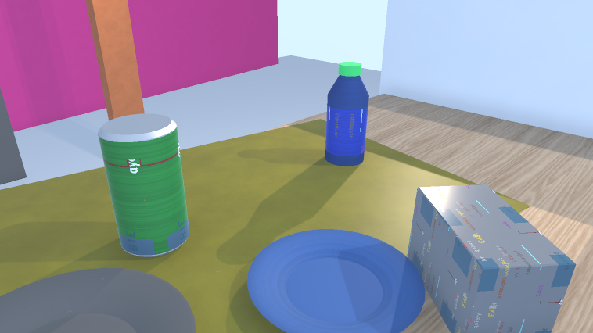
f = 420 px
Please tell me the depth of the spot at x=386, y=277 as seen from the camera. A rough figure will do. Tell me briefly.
Somewhere near 357 mm.
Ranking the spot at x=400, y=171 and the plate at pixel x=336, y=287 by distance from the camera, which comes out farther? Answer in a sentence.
The spot at x=400, y=171 sits farther back.
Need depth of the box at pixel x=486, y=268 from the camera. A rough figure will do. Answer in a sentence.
That's 266 mm.
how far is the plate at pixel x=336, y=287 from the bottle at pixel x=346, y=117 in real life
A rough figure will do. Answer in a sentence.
They're about 265 mm apart.
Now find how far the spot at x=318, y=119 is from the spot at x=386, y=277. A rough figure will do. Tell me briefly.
~452 mm
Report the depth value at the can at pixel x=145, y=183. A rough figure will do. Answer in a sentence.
It's 356 mm away.
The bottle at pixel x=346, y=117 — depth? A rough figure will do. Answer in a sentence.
That's 555 mm.
